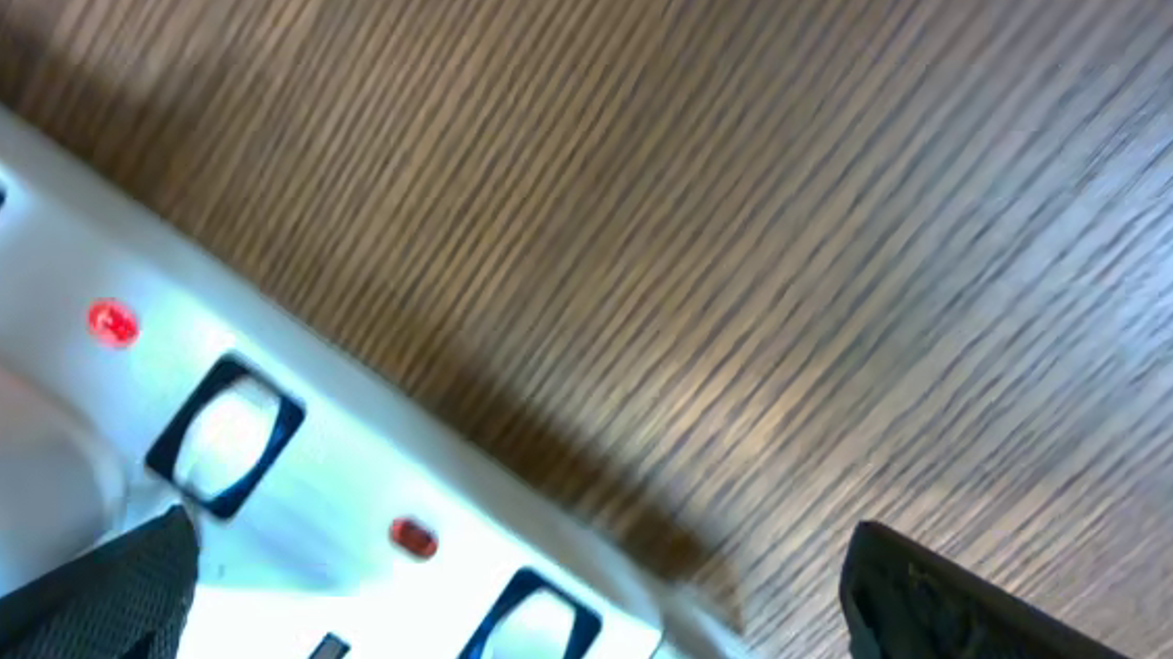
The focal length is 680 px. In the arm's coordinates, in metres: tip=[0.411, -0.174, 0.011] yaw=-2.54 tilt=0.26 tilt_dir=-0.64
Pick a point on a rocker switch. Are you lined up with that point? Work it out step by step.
Rocker switch: pixel (227, 433)
Where the gripper would land: (522, 531)
Gap right in the picture ≈ -0.043 m
Gap up in the picture ≈ 0.015 m
Picture right, in the arm's axes = (cos(yaw), sin(yaw)) = (cos(-2.54), sin(-2.54)) = (-0.824, -0.566)
Picture up, in the arm's axes = (-sin(yaw), cos(yaw)) = (0.566, -0.824)
Move = gap right × picture right + gap up × picture up = -0.043 × (-0.824, -0.566) + 0.015 × (0.566, -0.824) = (0.044, 0.012) m
Goal = tip + move = (0.411, -0.174) + (0.044, 0.012) = (0.455, -0.162) m
Length of the move = √(0.044² + 0.012²) = 0.046 m
Lined up (within 0.02 m)? 0.046 ≥ 0.02, so no
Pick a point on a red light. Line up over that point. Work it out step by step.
Red light: pixel (109, 323)
Where the gripper would land: (522, 531)
Gap right in the picture ≈ -0.060 m
Gap up in the picture ≈ 0.030 m
Picture right, in the arm's axes = (cos(yaw), sin(yaw)) = (cos(-2.54), sin(-2.54)) = (-0.824, -0.566)
Picture up, in the arm's axes = (-sin(yaw), cos(yaw)) = (0.566, -0.824)
Move = gap right × picture right + gap up × picture up = -0.060 × (-0.824, -0.566) + 0.030 × (0.566, -0.824) = (0.066, 0.009) m
Goal = tip + move = (0.411, -0.174) + (0.066, 0.009) = (0.477, -0.165) m
Length of the move = √(0.066² + 0.009²) = 0.067 m
Lined up before the move (within 0.02 m)? 0.067 ≥ 0.02, so no
